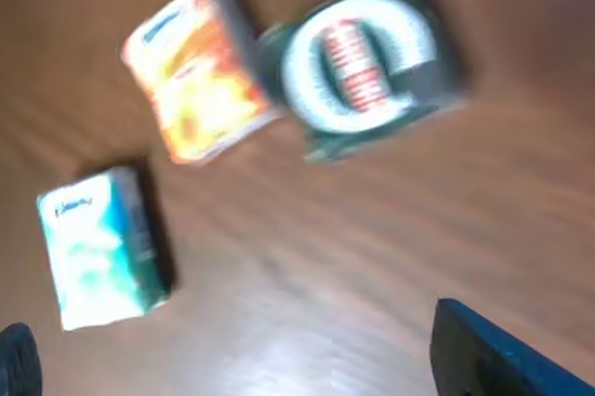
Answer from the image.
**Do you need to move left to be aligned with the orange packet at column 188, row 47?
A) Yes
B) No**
A

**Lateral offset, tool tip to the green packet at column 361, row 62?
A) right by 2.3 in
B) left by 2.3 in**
A

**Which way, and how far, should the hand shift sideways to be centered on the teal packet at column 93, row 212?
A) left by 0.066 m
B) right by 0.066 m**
A

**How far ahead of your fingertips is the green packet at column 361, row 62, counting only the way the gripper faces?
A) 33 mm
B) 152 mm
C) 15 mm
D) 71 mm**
B

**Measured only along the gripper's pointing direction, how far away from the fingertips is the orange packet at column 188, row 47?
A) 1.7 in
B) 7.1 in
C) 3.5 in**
B

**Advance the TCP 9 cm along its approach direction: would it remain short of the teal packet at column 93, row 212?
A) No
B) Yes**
B

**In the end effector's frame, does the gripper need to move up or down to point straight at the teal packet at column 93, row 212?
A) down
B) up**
A

